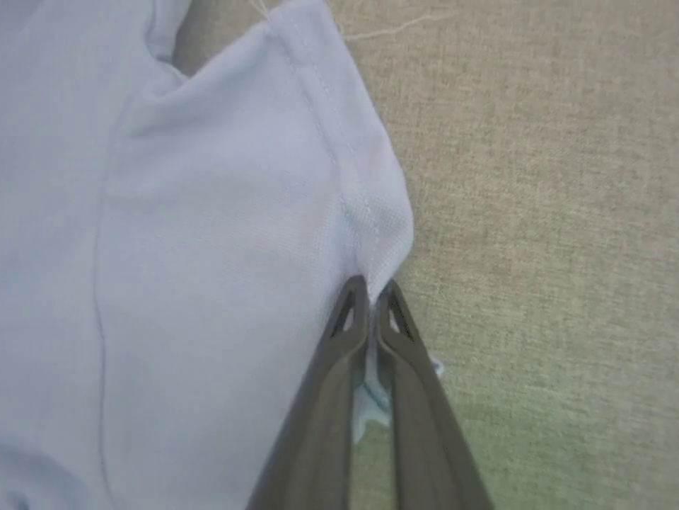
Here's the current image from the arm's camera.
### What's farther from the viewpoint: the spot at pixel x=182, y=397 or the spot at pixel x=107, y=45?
The spot at pixel x=107, y=45

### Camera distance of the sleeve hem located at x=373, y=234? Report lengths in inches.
About 3.8 in

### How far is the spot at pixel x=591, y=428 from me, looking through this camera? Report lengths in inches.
About 3.5 in

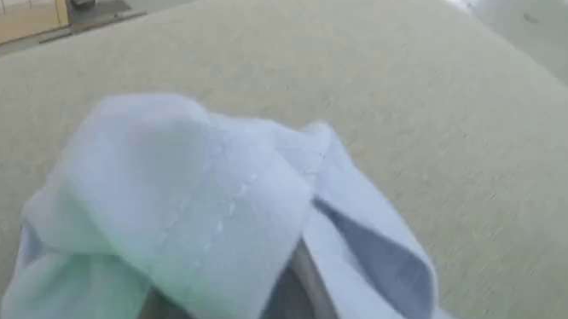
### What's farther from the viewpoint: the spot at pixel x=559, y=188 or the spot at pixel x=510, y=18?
The spot at pixel x=510, y=18

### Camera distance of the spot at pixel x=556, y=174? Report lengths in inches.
About 14.8 in

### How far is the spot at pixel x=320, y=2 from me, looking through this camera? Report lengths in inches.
About 17.8 in

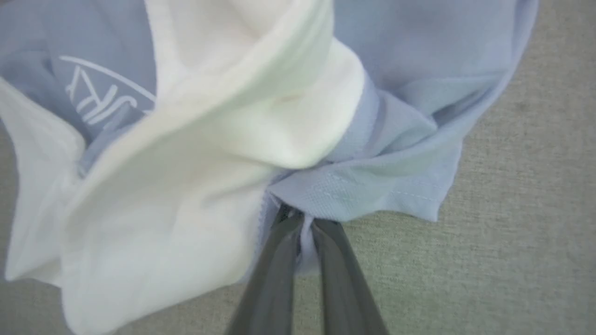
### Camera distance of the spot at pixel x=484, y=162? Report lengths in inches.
About 4.2 in

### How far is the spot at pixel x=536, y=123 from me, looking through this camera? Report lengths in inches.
About 4.0 in

